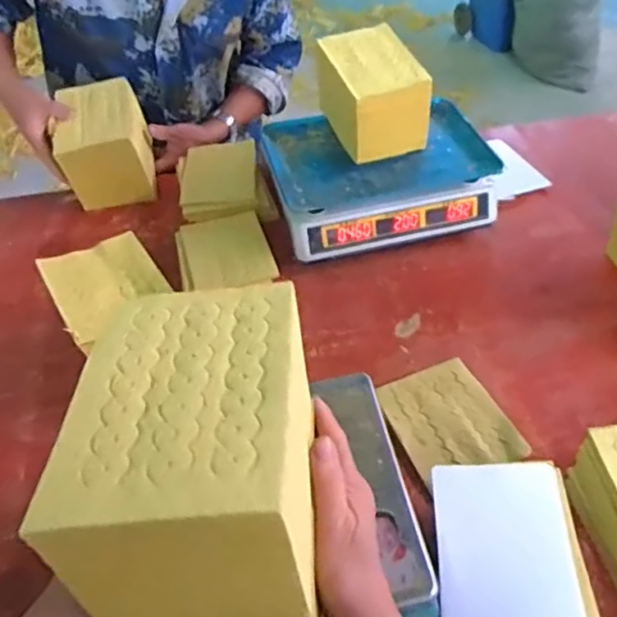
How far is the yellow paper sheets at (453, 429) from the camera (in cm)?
67.8
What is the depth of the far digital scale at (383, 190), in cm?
93.4
